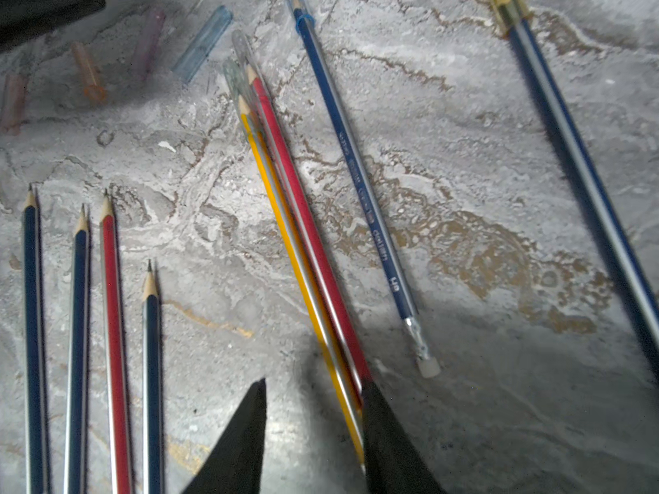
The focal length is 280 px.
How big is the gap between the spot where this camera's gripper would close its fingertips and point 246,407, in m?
0.027

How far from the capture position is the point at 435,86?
0.126 m

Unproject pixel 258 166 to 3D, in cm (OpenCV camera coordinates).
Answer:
(-3.5, -3.7, 13.3)

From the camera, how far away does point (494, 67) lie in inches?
4.76

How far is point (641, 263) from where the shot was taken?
98 mm

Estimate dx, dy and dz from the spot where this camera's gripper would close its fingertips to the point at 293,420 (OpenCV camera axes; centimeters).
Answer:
(-1.1, 1.7, 1.8)

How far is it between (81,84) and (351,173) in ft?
0.691

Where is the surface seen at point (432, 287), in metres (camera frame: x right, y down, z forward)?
(0.040, 0.015, 0.111)

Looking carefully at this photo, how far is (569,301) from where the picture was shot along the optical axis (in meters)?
0.101

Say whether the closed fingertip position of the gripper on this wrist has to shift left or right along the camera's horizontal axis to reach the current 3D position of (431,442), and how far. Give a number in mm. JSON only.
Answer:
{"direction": "right", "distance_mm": 40}

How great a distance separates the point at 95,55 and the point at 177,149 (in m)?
0.115

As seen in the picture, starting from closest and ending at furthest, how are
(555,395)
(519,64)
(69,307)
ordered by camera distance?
(555,395), (519,64), (69,307)

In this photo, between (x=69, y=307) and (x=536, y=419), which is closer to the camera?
(x=536, y=419)

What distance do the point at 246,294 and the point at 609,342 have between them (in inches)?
5.33

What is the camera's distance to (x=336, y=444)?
0.357 ft

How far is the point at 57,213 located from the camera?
0.167 metres

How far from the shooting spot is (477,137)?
118 millimetres

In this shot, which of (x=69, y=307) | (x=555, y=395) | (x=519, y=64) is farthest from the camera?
(x=69, y=307)

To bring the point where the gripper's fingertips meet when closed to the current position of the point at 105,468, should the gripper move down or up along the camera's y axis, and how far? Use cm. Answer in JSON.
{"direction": "down", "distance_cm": 5.0}

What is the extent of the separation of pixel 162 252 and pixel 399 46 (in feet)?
0.506

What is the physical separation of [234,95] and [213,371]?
0.134 meters

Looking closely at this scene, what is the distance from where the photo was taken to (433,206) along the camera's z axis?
0.117 meters

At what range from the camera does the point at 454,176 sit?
11.7 cm

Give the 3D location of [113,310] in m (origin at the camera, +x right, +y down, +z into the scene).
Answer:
(-0.112, 0.031, 0.138)

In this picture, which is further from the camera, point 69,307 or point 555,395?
point 69,307

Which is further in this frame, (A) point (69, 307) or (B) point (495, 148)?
(A) point (69, 307)
